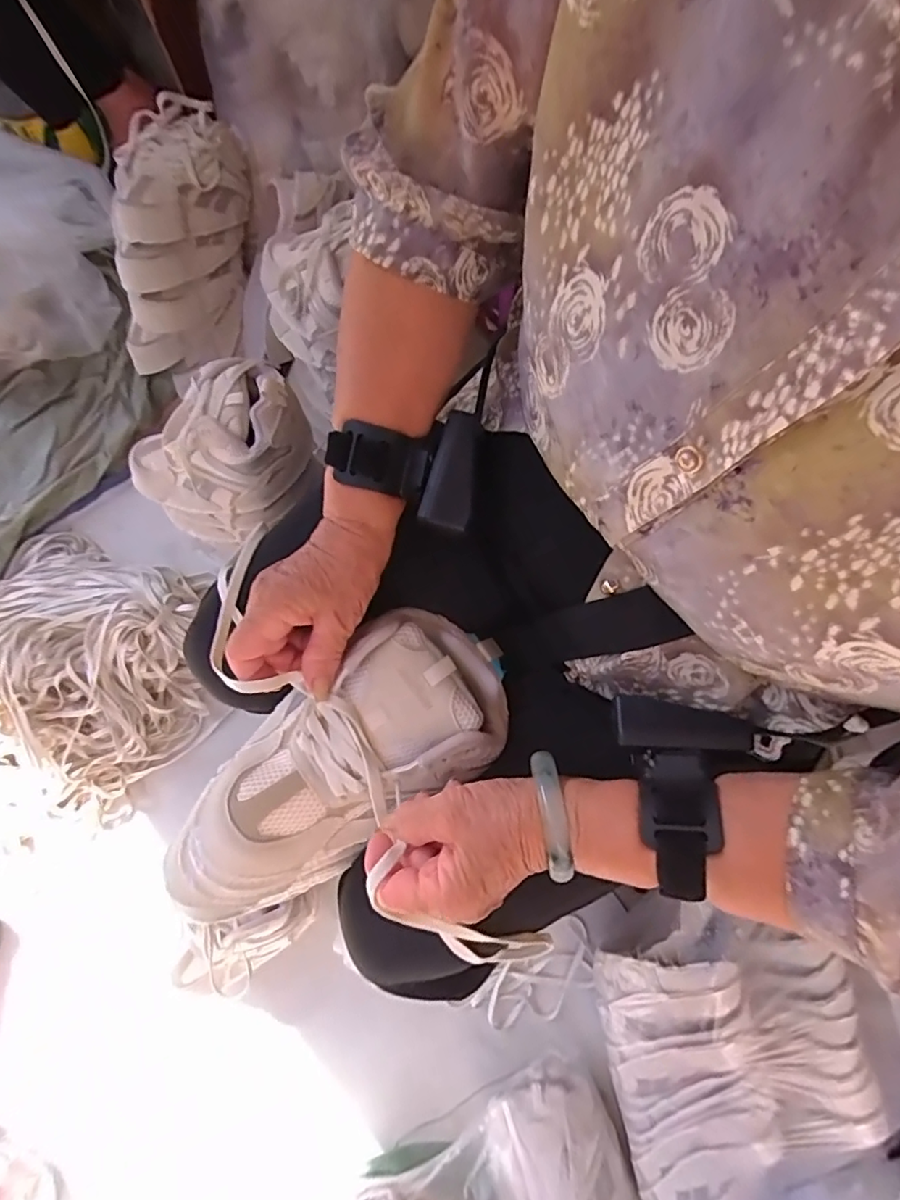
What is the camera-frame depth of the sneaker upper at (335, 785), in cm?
37.6
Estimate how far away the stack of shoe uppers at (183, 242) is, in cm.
75.6
